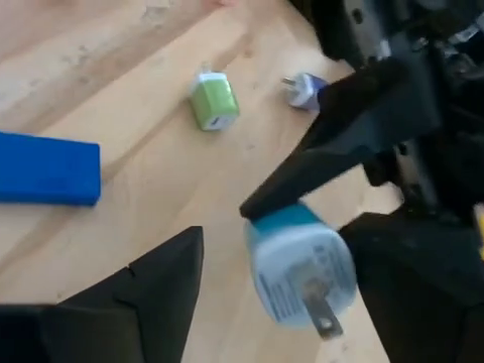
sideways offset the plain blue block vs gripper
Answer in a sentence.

Lining my fingers up with the plain blue block takes a sideways move of 0.124 metres left.

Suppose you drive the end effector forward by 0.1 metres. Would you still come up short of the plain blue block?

No

